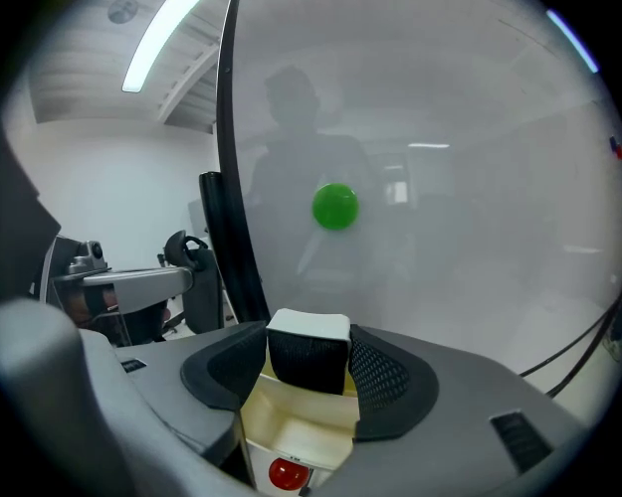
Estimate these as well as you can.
Query: Between the point at column 271, row 203 and the eraser seen at column 309, row 344, which is at greater depth?
Result: the point at column 271, row 203
Query: I'd like the distance from the camera to the green round magnet seen at column 334, row 206.
Result: 9.9 cm or so.
Query: Which sits in front relative to the camera, the point at column 274, row 124 or the point at column 174, row 306?
Result: It's the point at column 274, row 124.
Query: At what distance from the camera does the point at column 333, row 119 appear?
Result: Its depth is about 8.3 cm.
Query: Is the point at column 199, row 149 farther from the camera than the point at column 313, row 201?
Result: yes
Query: From where this photo was taken, how far away is the point at column 334, row 201?
Result: 9.9 cm from the camera.
